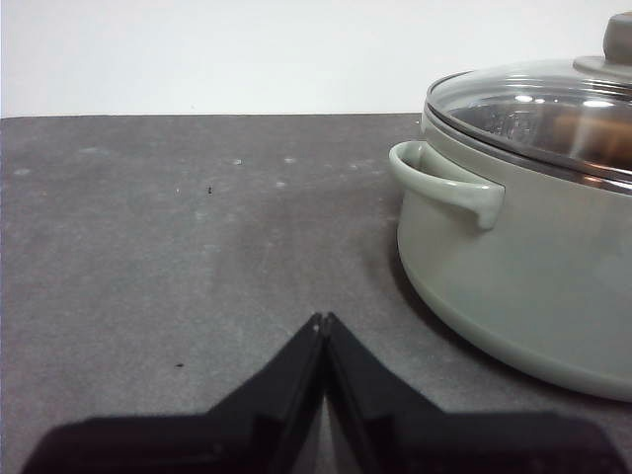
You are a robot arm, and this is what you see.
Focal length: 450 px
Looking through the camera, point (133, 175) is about 503mm away.
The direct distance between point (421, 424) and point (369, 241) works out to 349mm.
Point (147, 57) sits 665mm from the camera.
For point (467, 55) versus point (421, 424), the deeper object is point (467, 55).
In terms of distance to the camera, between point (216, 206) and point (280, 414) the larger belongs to point (216, 206).
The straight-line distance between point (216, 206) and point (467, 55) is 513mm.
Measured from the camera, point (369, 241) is 402mm away.
